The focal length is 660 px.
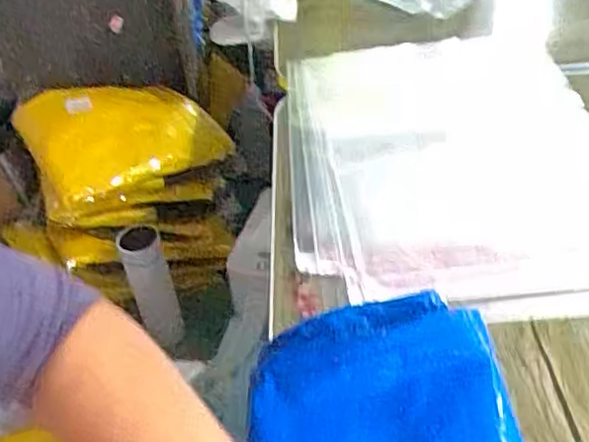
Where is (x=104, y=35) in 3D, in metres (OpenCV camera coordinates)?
(-0.311, -0.304, 1.081)

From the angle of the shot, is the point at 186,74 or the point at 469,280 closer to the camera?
the point at 469,280

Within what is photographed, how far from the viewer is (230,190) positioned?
105.2 centimetres

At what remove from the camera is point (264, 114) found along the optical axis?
3.800 ft

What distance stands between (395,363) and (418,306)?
0.039m

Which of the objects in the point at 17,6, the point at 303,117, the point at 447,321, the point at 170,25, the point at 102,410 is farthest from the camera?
the point at 170,25

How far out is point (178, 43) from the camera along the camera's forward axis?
3.846ft

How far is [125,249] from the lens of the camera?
0.950 metres

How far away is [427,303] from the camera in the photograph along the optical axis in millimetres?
422

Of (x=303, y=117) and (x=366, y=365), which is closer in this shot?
(x=366, y=365)

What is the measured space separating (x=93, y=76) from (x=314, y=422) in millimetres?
885

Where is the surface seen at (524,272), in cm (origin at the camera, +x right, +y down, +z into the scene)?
(19.6, 4.4, 56.3)

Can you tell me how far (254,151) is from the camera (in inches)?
48.95

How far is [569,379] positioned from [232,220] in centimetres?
67.9

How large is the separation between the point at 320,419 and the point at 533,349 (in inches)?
7.93

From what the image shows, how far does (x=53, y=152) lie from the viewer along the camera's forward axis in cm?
97.9

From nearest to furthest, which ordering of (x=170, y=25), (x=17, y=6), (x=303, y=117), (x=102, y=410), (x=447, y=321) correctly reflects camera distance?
(x=102, y=410) < (x=447, y=321) < (x=303, y=117) < (x=17, y=6) < (x=170, y=25)

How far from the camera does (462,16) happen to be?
37.35 inches

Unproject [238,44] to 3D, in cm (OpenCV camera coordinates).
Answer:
(-8.6, -27.4, 102.3)

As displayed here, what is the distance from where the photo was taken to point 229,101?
120.3 cm

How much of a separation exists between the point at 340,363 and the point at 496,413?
9.9 centimetres

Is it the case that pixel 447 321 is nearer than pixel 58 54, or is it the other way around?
pixel 447 321

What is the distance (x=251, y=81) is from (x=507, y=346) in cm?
70.8
